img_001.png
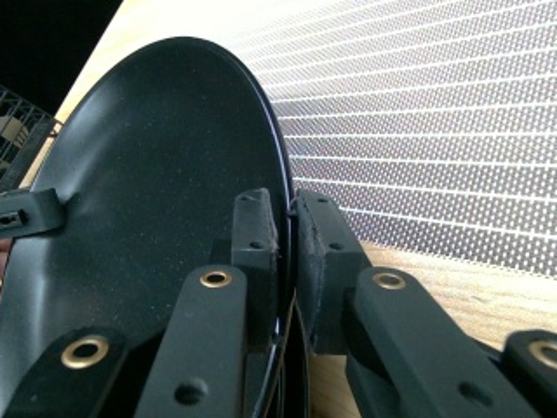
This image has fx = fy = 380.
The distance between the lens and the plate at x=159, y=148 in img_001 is 19.3 cm.
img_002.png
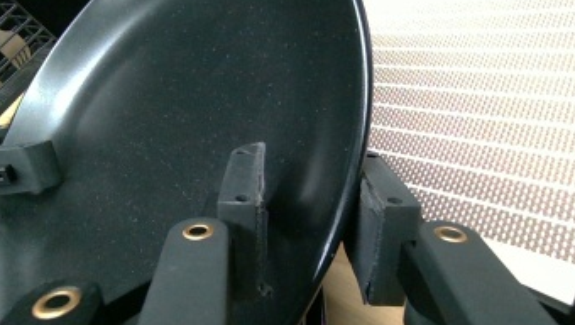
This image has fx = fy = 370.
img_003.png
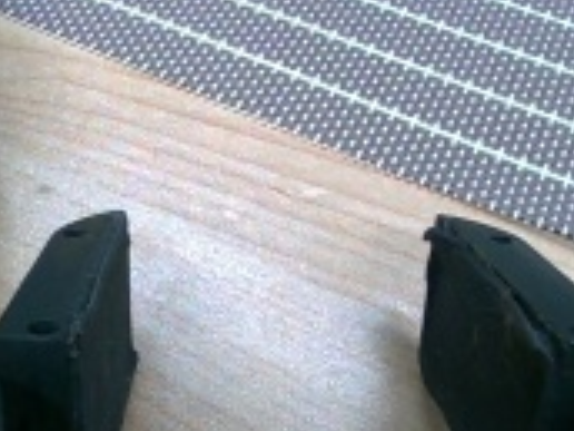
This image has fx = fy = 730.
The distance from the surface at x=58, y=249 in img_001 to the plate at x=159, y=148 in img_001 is 9.3 cm.
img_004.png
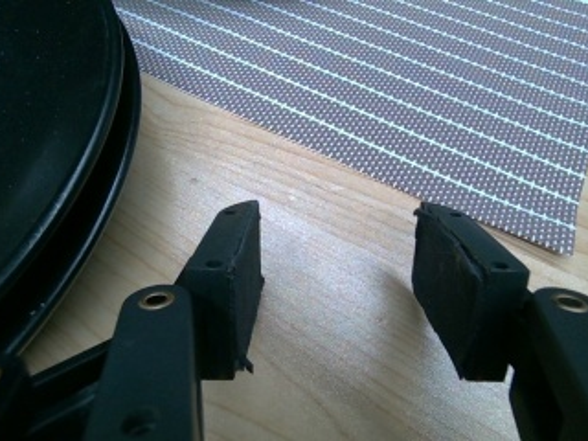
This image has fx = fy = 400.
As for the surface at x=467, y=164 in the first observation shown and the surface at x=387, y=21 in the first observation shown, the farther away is the surface at x=387, y=21 in the first observation shown.
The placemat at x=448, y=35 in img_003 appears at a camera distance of 14.9 cm.
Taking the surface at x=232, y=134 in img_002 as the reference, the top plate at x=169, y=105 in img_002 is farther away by 3.6 cm.
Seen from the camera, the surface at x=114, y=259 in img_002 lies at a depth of 14.5 cm.
